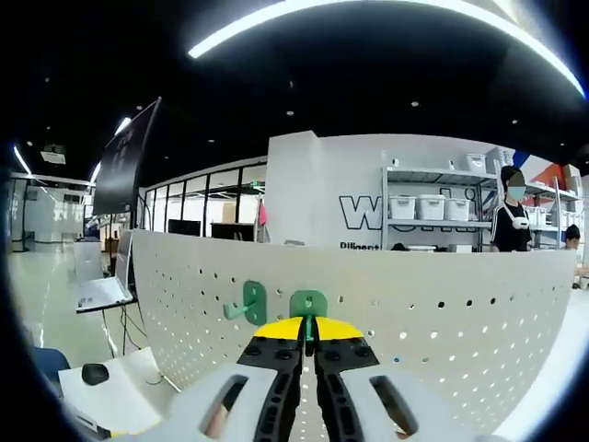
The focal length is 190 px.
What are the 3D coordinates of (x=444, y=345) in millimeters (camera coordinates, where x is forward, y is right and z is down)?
(104, 113, 96)

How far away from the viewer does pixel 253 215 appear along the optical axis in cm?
370.8

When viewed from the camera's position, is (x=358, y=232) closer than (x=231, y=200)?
Yes

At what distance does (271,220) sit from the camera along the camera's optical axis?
2.78 meters

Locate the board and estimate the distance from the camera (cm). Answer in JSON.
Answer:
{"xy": [442, 322], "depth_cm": 10.8}

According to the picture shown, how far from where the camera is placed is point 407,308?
119mm

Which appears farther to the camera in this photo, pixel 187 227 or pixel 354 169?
pixel 187 227

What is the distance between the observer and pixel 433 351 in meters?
0.11

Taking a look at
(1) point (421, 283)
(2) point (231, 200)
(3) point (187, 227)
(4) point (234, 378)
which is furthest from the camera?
(2) point (231, 200)

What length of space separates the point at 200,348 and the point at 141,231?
23.4 cm

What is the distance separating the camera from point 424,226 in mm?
2145

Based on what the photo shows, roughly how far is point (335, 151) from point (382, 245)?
150.8 centimetres

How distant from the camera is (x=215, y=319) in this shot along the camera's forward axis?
185 millimetres

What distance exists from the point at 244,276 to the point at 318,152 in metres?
2.83

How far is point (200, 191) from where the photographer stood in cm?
412.9

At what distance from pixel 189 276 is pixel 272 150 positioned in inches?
116.24

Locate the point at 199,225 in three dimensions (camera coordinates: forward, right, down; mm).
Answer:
(2880, -1746, -20)

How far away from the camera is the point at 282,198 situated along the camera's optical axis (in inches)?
108.45
